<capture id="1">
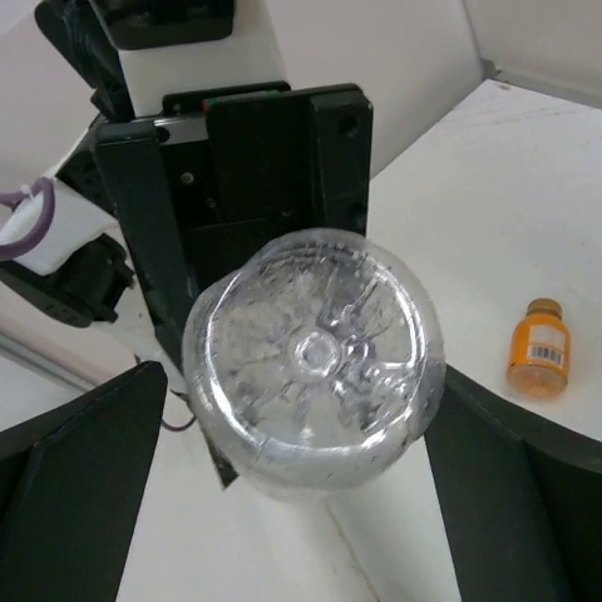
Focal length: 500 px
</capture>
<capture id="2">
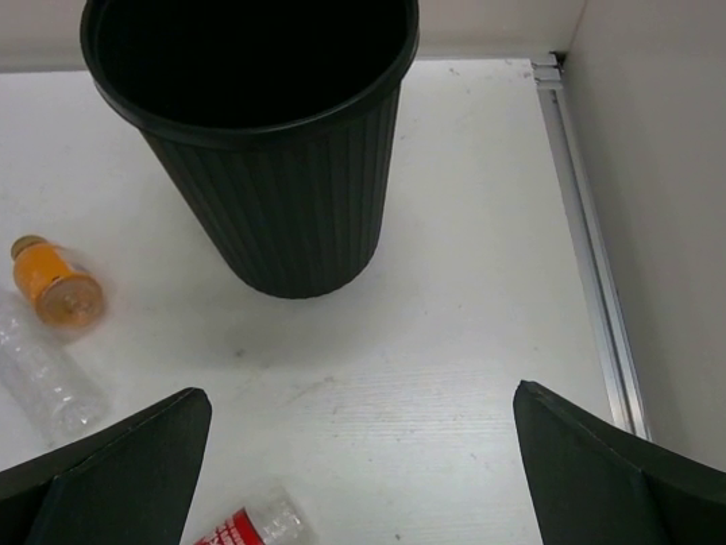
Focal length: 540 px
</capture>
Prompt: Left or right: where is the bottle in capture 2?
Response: left

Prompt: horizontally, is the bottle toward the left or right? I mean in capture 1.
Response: right

